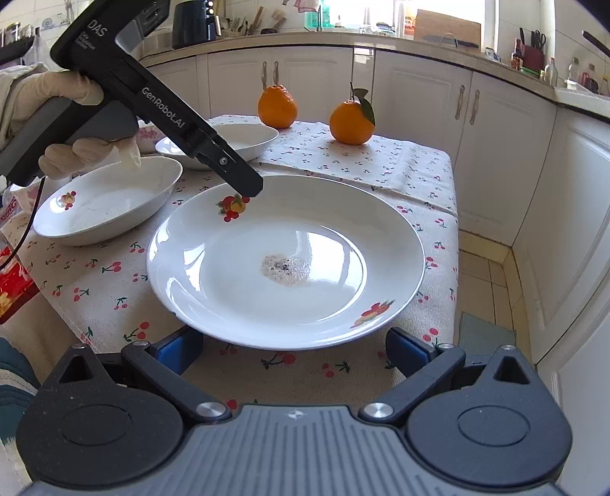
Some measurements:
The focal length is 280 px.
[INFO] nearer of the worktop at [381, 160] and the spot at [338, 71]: worktop at [381, 160]
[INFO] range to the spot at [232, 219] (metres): 0.238
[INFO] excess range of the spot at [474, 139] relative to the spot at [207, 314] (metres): 0.718
